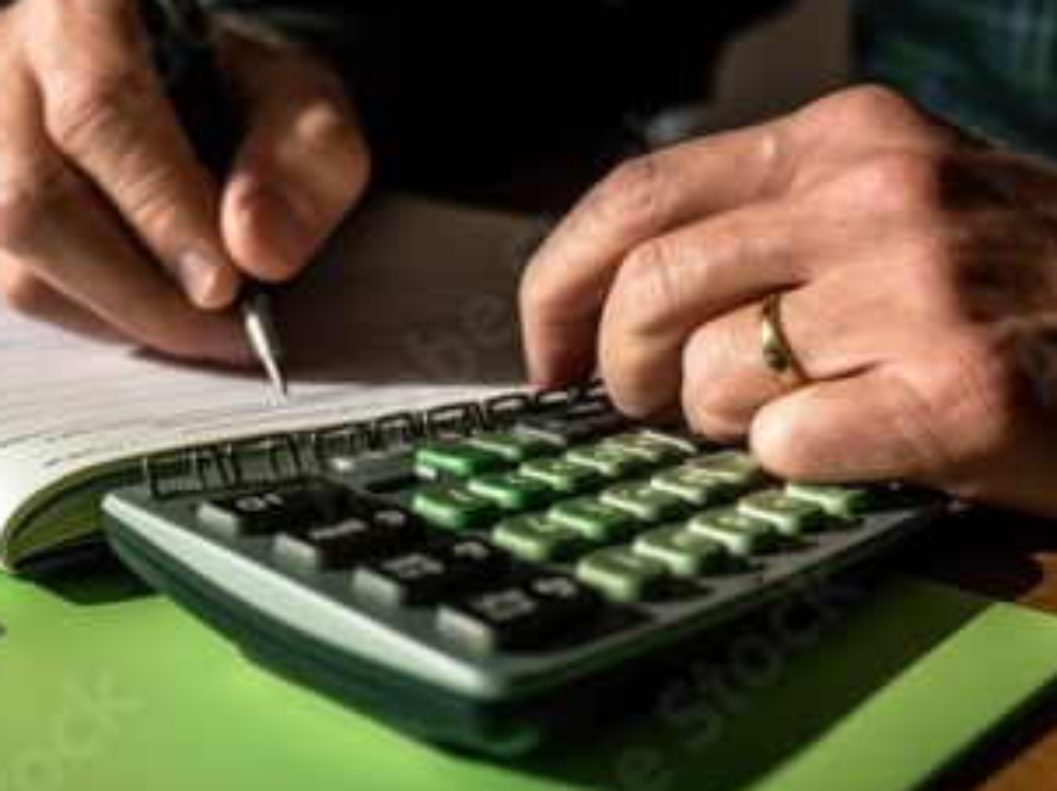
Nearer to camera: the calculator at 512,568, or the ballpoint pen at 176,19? the calculator
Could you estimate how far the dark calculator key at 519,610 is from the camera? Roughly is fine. 35 cm
